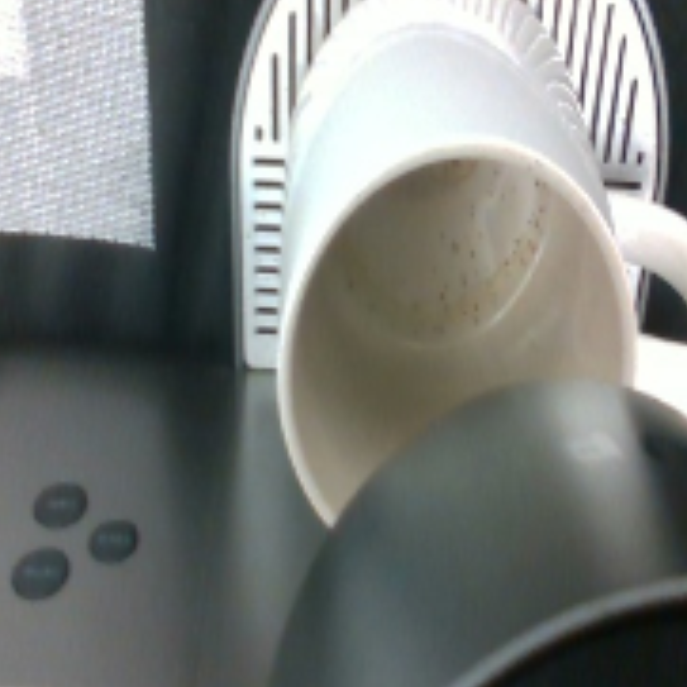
Input: What's the depth of pixel (370,347) in this frame? [inches] Reply in plain English.
Output: Around 12.8in.
Input: is pixel (275,267) closer than 29in to the camera
(Y/N)
Output: Y
Input: How far into the scene is pixel (366,366), counting from the camera? [inches] Reply in plain English.
Output: I'd say 12.5in.
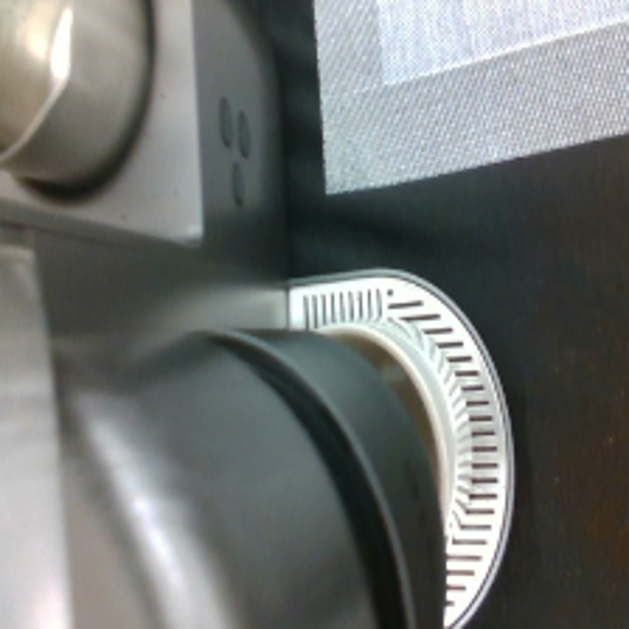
Input: What's the depth of pixel (206,327) in this frame? [inches] Reply in plain English.
Output: Around 12.4in.
Input: is pixel (352,318) closer than 20in to the camera
(Y/N)
Output: Y
Input: How far into the scene is pixel (172,262), counting from the camera? [inches] Reply in plain English.
Output: I'd say 11.4in.
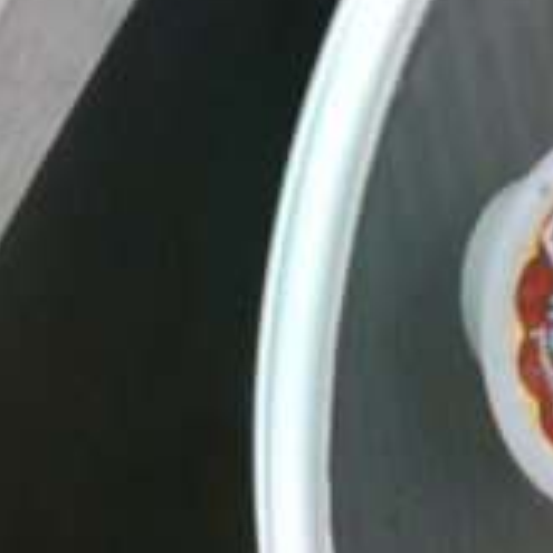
Input: What's the depth of pixel (21,276) in this frame? [inches] Reply in plain English.
Output: Around 14.9in.
Input: is pixel (142,78) closer than 9in to the camera
(Y/N)
Output: N
Input: How far into the scene is pixel (112,196), counting from the camera? [inches] Reply in plain English.
Output: I'd say 14.8in.
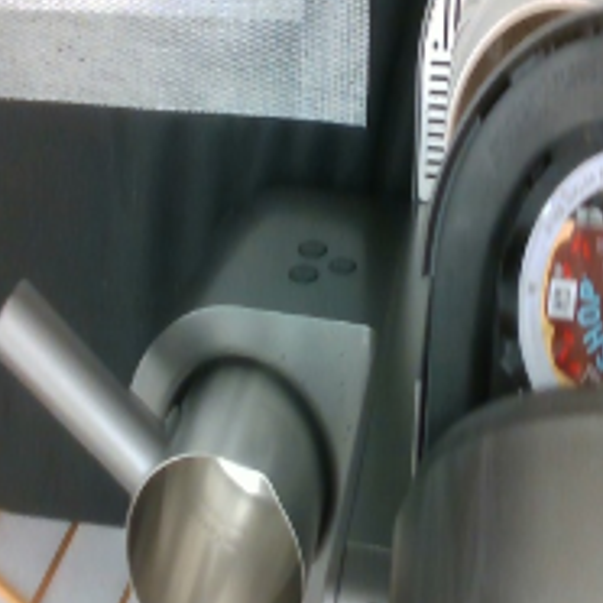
Input: What's the depth of pixel (416,8) in this frame? [inches] Reply in plain English.
Output: Around 18.5in.
Input: is pixel (1,338) closer than 30in to the camera
(Y/N)
Output: Y
Input: How far into the scene is pixel (14,468), counting from the camera? [inches] Reply in plain English.
Output: I'd say 25.8in.
